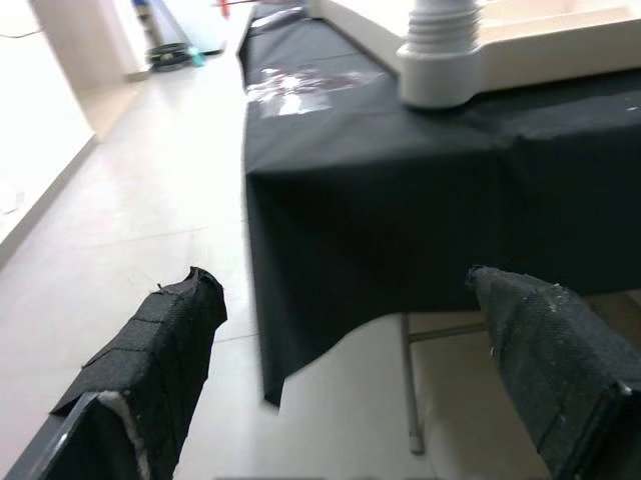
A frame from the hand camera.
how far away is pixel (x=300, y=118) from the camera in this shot It's 33.3 cm away.
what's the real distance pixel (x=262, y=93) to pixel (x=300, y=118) Just about 8.8 cm.
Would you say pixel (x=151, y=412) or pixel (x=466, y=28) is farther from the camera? Pixel (x=466, y=28) is farther.
